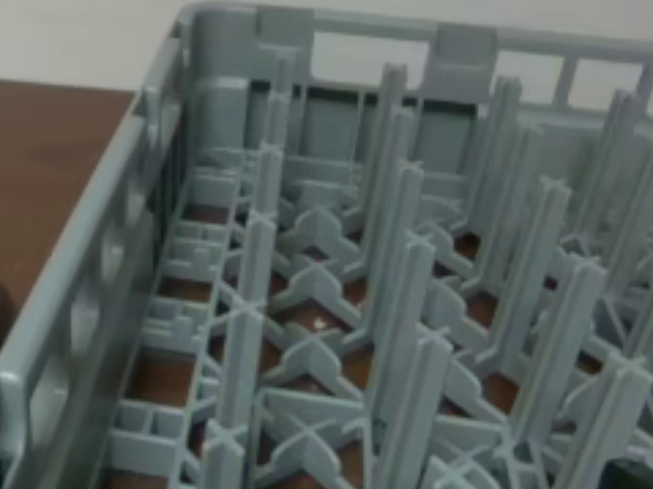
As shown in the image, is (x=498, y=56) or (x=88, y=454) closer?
(x=88, y=454)

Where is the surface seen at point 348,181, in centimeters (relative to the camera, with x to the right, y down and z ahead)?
(1.0, -3.5, 50.3)

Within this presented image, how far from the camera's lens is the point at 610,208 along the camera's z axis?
0.495 m

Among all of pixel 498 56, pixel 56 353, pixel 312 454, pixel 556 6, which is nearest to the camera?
pixel 56 353

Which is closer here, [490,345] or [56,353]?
[56,353]

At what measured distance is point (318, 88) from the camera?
0.503 m

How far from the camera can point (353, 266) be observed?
430 millimetres

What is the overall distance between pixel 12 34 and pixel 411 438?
0.431 meters

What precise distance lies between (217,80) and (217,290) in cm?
14.6

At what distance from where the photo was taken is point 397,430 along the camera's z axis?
27.4 cm

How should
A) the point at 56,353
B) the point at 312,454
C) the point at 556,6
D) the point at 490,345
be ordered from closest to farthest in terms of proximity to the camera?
the point at 56,353 < the point at 312,454 < the point at 490,345 < the point at 556,6

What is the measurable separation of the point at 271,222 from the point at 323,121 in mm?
169

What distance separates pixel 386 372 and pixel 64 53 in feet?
1.197

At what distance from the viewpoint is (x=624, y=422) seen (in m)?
0.271

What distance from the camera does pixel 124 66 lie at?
0.592 m

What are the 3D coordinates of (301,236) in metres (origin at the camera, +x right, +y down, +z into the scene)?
(-0.014, -0.004, 0.449)

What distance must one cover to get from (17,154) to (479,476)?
32.9 cm

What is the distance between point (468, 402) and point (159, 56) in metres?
0.196

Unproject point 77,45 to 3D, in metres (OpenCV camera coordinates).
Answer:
(-0.168, -0.136, 0.582)

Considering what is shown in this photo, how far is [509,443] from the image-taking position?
0.344 metres

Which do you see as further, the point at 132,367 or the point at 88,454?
the point at 132,367

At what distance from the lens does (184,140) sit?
458 millimetres

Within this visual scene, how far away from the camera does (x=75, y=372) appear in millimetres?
264
